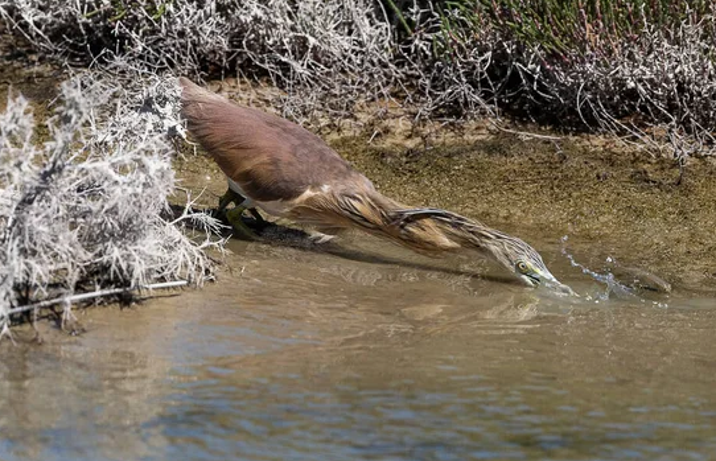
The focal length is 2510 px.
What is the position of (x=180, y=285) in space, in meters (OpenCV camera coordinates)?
(-0.84, 0.26, 11.82)

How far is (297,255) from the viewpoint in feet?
45.0

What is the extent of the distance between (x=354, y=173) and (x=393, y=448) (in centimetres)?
574

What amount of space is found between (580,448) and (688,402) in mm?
1083

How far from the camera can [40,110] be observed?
17.5 metres

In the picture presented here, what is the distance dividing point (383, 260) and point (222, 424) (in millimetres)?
5101

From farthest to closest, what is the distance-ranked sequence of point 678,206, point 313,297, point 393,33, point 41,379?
point 393,33, point 678,206, point 313,297, point 41,379

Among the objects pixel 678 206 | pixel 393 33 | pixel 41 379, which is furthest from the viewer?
pixel 393 33

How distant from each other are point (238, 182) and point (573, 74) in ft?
10.1

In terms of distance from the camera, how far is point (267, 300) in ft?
38.6

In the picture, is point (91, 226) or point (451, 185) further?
point (451, 185)

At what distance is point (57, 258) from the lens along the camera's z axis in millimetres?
10637

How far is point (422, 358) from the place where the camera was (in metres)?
10.2

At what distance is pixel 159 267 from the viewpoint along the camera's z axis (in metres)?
11.5

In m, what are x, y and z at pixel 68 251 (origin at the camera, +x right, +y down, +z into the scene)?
(-1.21, 0.09, 10.50)

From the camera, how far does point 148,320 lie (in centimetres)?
1086

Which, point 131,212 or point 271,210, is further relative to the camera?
point 271,210

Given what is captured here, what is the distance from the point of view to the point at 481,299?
12411 mm

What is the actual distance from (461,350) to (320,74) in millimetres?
7088

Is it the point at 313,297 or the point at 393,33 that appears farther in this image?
the point at 393,33

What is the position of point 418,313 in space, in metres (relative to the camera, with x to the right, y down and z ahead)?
(0.28, 0.39, 11.67)

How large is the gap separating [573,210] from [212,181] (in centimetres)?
257

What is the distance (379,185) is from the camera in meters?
15.9
